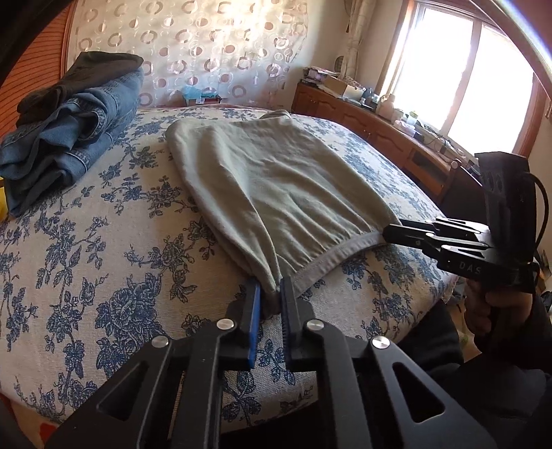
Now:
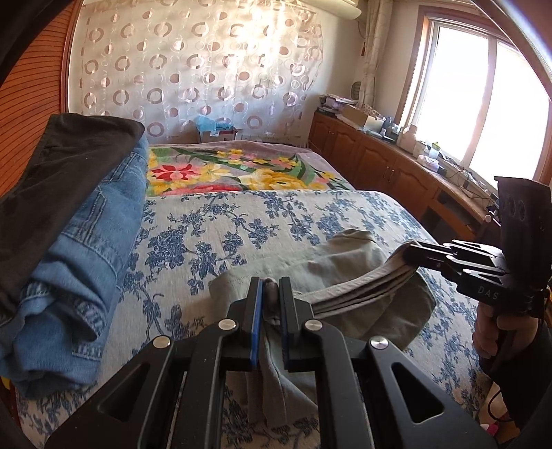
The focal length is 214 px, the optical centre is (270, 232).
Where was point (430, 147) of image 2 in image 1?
[407, 115]
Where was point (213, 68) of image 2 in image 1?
[201, 42]
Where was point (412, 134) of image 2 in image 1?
[390, 103]
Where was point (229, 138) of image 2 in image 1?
[214, 103]
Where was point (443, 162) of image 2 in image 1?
[421, 129]
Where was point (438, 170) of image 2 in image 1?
[415, 135]
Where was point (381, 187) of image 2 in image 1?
hidden
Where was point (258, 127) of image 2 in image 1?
[242, 96]
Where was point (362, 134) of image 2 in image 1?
[341, 101]
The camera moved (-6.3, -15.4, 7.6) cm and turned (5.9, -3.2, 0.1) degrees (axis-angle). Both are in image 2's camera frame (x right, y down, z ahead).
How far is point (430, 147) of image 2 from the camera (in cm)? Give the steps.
Same point in image 1: (407, 115)
Lens distortion: too large to triangulate
Depth ≈ 127.3 cm
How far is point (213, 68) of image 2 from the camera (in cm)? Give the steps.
Same point in image 1: (201, 42)
Lens distortion: too large to triangulate
Depth ≈ 139.3 cm
